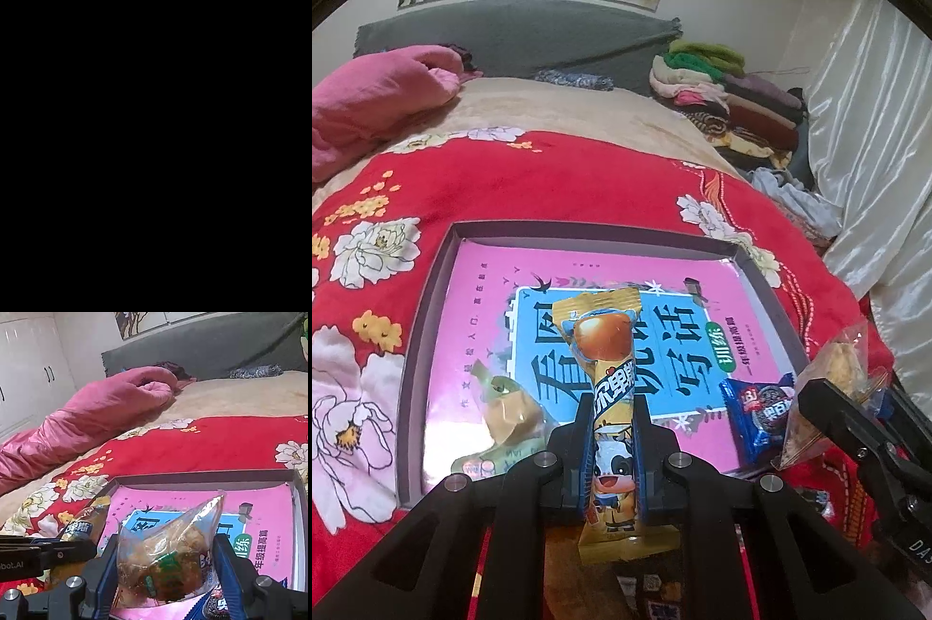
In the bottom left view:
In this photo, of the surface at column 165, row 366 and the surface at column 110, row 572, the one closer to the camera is the surface at column 110, row 572.
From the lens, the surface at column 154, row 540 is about eleven centimetres away.
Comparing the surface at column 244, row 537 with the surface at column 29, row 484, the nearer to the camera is the surface at column 244, row 537.
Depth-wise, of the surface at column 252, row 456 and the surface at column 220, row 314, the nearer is the surface at column 252, row 456.
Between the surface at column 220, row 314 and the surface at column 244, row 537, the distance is two hundred twenty-three centimetres.
